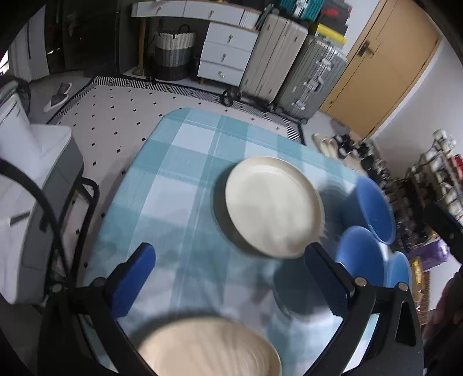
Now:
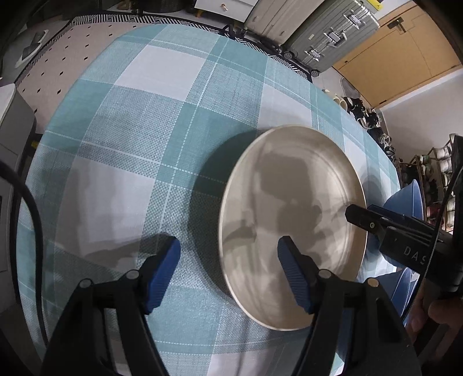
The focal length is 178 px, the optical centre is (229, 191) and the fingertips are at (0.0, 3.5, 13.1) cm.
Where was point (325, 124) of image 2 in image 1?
[287, 157]
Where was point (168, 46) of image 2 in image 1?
[194, 124]
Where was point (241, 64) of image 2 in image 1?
[234, 132]
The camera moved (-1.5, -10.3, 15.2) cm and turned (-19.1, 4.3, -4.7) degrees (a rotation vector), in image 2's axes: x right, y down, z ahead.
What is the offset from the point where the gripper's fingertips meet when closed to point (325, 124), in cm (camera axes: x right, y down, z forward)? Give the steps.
In image 1: (287, 157)
Lens distortion: too large to triangulate
Estimated depth ≈ 21.2 cm
Right of the camera ≈ 13.5 cm
Down from the camera ≈ -9.6 cm
From the fingertips = (right, down, depth) - fingertips = (13.5, -9.6, 21.2) - (0.0, 3.5, 13.1) = (13.5, -13.1, 8.1) cm
Would the fingertips close on that exact spot? no
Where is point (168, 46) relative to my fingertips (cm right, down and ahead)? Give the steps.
In image 1: (194, 124)
Lens distortion: too large to triangulate
Estimated depth ≈ 14.5 cm
Right of the camera ≈ -7.1 cm
Down from the camera ≈ -16.9 cm
From the fingertips = (right, down, depth) - fingertips = (-7.1, -16.9, 14.5) - (0.0, 3.5, 13.1) = (-7.1, -20.4, 1.4) cm
Would the fingertips close on that exact spot? no
